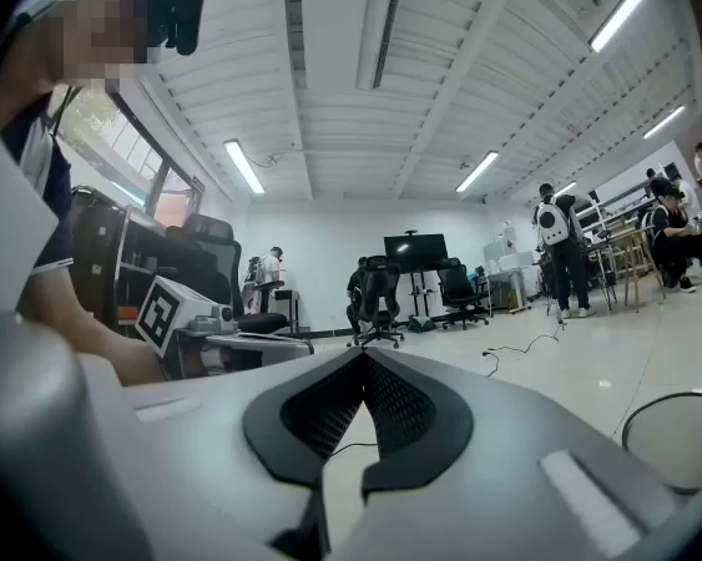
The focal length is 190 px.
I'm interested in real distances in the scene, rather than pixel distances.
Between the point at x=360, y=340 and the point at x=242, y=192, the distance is 3.65 metres.
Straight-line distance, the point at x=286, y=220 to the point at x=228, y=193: 1.23 metres.
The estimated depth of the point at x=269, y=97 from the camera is 1.58 metres.
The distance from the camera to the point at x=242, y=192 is 3.39 metres.
